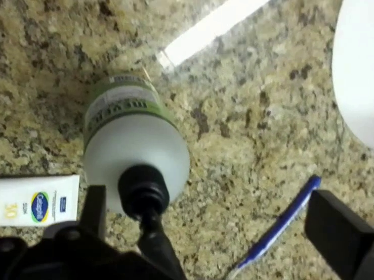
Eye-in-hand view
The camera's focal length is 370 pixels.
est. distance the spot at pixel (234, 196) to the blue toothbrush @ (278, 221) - 6.7 cm
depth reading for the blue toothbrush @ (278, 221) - 43.1 cm
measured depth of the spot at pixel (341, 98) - 38.0 cm
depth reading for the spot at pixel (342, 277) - 14.0 cm
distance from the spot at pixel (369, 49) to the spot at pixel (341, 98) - 4.8 cm
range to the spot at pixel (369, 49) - 36.3 cm
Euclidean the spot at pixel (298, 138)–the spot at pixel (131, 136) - 23.2 cm
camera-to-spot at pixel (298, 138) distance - 38.8 cm
